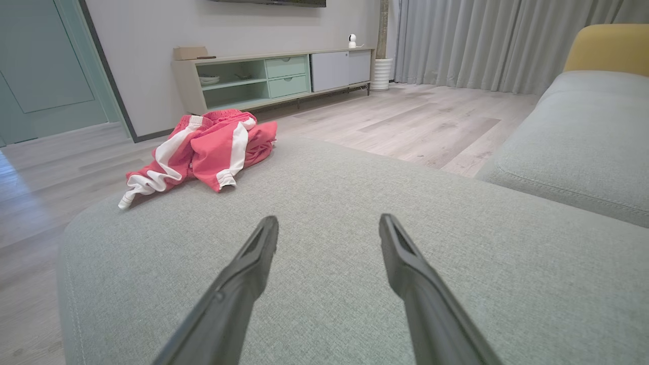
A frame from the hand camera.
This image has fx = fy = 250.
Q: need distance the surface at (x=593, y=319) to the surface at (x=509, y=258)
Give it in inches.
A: 2.6
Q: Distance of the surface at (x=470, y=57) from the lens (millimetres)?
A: 3001
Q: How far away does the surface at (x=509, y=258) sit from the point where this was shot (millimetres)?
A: 213
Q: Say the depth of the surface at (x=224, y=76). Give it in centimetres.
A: 197.6
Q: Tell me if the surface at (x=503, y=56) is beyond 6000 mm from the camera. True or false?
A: False.
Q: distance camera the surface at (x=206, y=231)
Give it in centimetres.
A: 28.5
